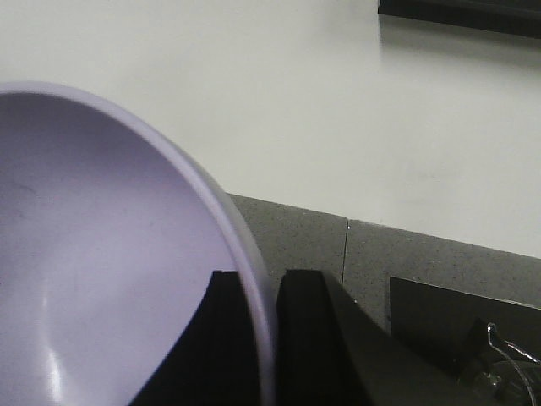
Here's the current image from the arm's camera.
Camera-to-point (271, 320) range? 9.3 cm.
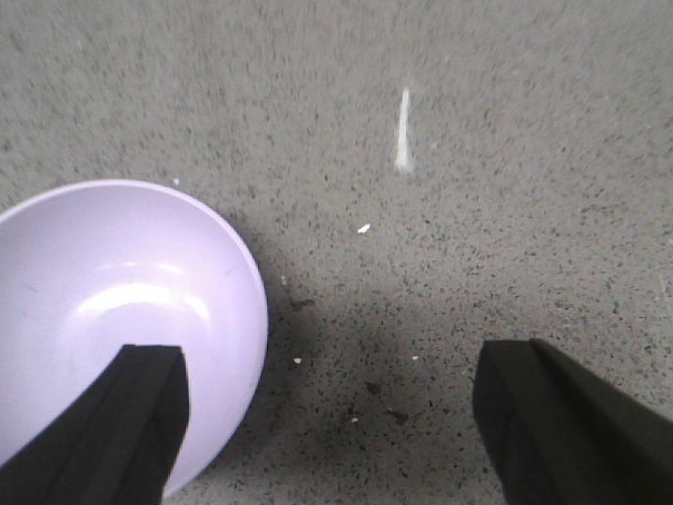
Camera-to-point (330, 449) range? 25.9 cm.
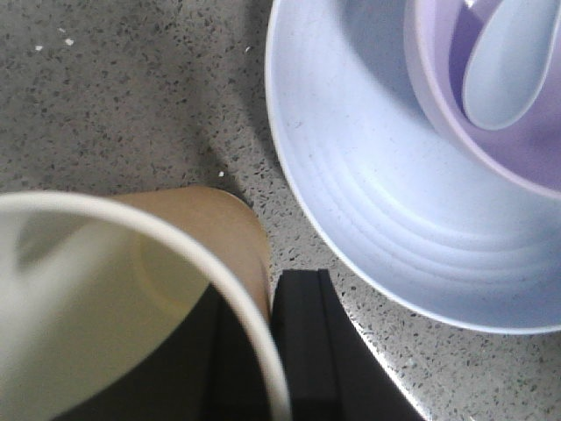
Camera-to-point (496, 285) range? 20.2 cm.
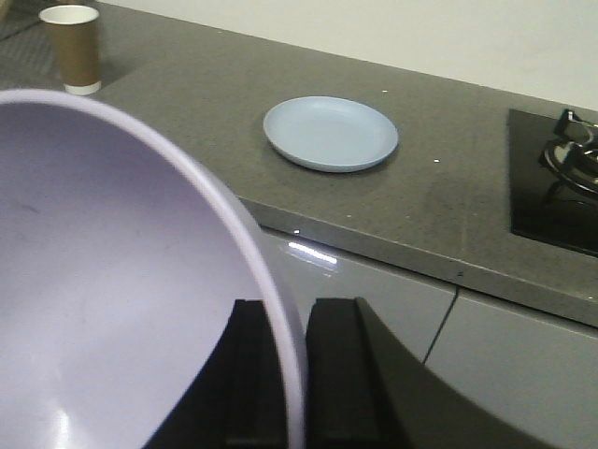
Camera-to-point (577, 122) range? 80.1 cm.
